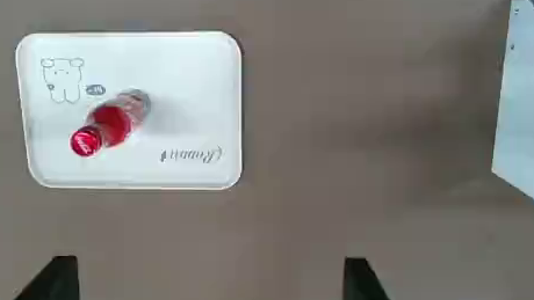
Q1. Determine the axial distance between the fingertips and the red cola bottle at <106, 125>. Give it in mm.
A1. Roughly 328 mm.

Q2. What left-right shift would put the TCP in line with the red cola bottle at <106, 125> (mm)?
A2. Best guess: 138 mm left.

